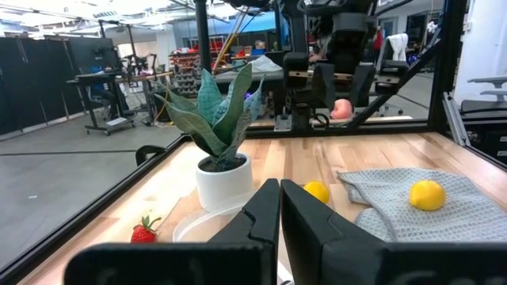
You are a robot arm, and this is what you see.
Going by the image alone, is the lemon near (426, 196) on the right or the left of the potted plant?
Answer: Right
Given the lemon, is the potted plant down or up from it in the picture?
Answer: Up
